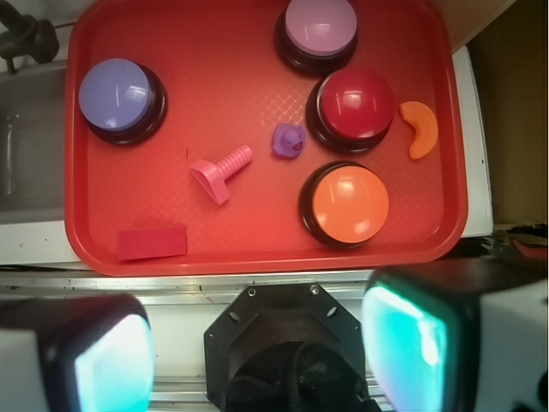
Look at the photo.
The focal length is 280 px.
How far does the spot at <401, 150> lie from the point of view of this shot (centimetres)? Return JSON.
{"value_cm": 31}
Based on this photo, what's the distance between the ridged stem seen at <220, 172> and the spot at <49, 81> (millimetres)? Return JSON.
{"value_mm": 239}
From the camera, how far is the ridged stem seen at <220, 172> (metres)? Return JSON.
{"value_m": 0.28}
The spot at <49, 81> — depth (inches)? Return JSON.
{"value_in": 12}
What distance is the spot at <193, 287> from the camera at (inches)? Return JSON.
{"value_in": 12}
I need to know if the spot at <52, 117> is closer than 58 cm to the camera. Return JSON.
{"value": true}
